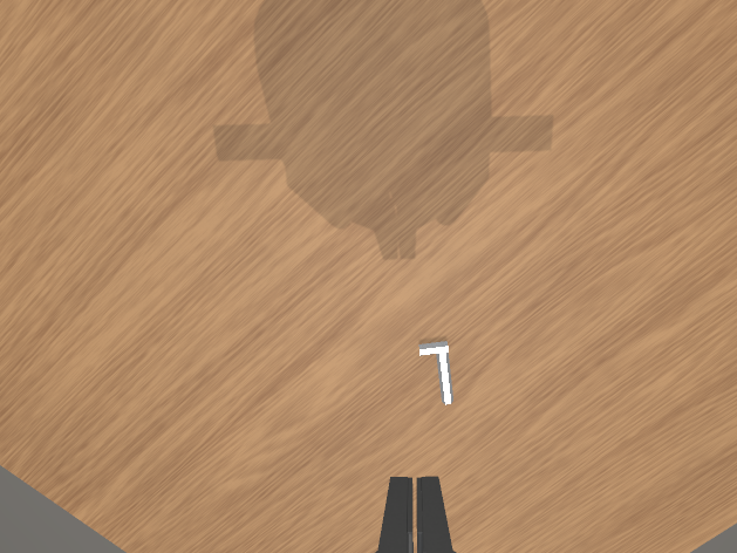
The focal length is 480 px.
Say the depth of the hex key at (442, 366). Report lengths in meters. 0.229
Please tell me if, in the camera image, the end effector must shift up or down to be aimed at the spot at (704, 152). up
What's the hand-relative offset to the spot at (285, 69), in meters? left by 0.052, then up by 0.124, then forward by 0.098
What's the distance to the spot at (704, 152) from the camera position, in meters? 0.207
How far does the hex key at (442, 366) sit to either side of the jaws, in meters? right by 0.014
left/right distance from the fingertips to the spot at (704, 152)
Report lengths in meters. right by 0.126
